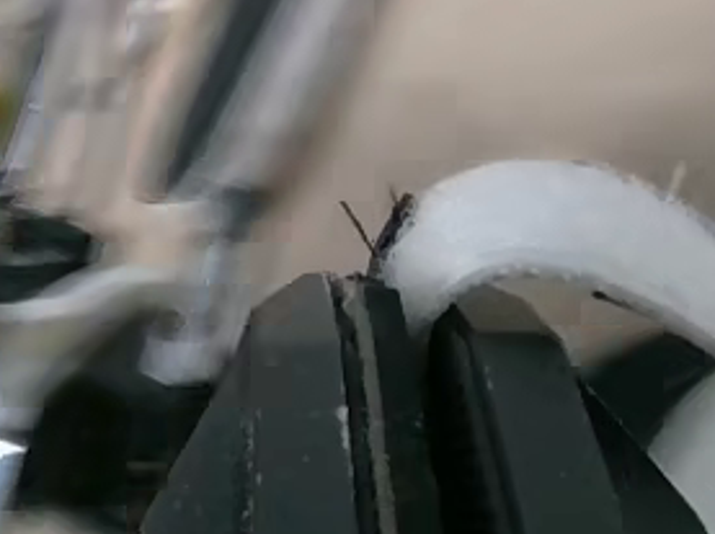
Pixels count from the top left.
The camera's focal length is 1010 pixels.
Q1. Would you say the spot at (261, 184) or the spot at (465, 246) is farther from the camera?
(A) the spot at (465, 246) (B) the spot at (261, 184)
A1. B

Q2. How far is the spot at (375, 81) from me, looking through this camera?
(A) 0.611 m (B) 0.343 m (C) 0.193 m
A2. B

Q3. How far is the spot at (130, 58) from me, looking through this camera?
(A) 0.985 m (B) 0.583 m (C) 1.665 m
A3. B

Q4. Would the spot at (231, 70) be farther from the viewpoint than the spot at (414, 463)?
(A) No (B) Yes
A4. B

